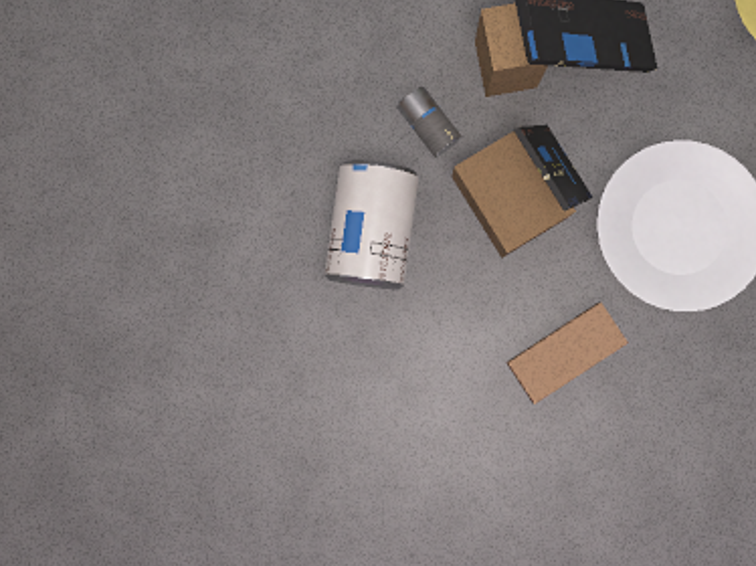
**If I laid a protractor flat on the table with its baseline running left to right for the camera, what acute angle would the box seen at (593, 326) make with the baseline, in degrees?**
33

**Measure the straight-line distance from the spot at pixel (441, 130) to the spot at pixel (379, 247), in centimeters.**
13

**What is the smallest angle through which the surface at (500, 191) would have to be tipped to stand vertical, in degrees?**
90

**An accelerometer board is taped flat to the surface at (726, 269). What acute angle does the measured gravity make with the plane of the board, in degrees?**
65

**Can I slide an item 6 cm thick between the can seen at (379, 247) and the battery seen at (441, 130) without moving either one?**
no

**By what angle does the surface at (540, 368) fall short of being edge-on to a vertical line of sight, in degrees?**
90

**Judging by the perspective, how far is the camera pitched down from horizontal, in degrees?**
86

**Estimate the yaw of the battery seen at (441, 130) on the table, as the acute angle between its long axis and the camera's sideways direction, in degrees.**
53

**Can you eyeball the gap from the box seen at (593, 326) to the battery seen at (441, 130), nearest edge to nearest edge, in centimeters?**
20

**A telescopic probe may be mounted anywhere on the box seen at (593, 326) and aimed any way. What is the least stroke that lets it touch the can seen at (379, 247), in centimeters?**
12

